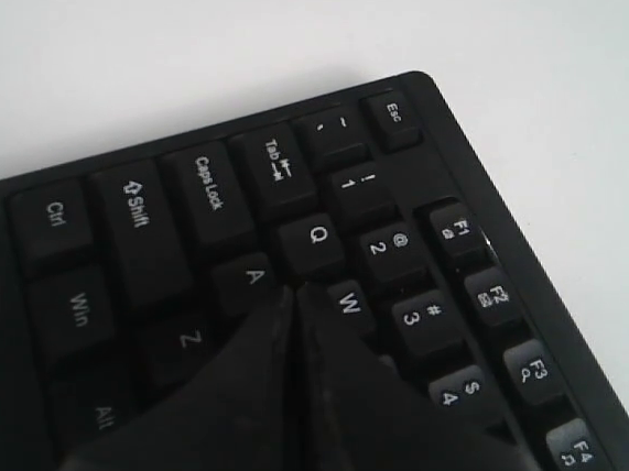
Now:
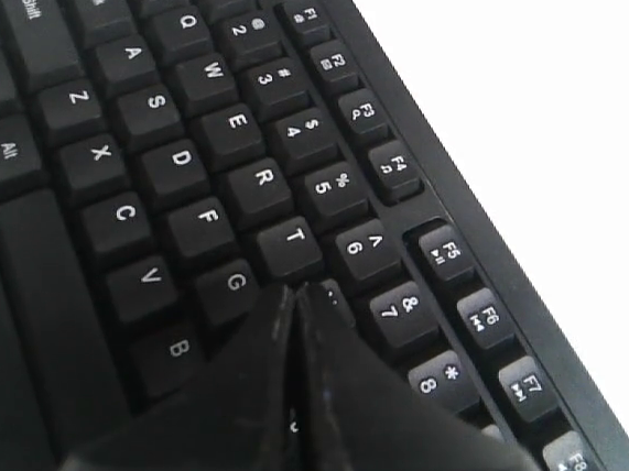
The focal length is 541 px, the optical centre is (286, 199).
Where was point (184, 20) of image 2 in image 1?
[315, 232]
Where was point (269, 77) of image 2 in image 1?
[417, 316]
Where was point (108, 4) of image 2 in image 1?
[227, 210]
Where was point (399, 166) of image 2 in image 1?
[584, 456]
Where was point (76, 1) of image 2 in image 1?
[189, 201]
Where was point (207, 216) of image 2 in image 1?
out of view
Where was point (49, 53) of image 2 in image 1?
[156, 275]
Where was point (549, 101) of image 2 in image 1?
out of view
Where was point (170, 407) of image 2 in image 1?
on the gripper
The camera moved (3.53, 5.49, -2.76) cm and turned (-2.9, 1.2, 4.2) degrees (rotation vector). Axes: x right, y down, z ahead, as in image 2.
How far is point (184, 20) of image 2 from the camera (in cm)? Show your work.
Same point in image 1: (315, 232)
Lens distortion: small
Corrected for the turn = (315, 232) rotated by (2.9, -1.2, -4.2) degrees = (305, 203)
Disparity in y = 203 − 20 = 183 px
Pixels from centre = 203 − 199 = 4 px
Depth = (focal length × move down − pixels from centre × move ahead) ÷ disparity = (541 × 5.49 − 4 × (-2.76)) ÷ 183 = (2970.09 − (-11.04)) ÷ 183 = 2981.13 ÷ 183 = 16.3 cm
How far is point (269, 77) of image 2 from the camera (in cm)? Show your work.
Same point in image 1: (417, 316)
Lens distortion: small
Corrected for the turn = (417, 316) rotated by (2.9, -1.2, -4.2) degrees = (411, 278)
Disparity in y = 278 − 77 = 201 px
Pixels from centre = 278 − 199 = 79 px
Depth = (focal length × move down − pixels from centre × move ahead) ÷ disparity = (541 × 5.49 − 79 × (-2.76)) ÷ 201 = (2970.09 − (-218.04)) ÷ 201 = 3188.13 ÷ 201 = 15.9 cm
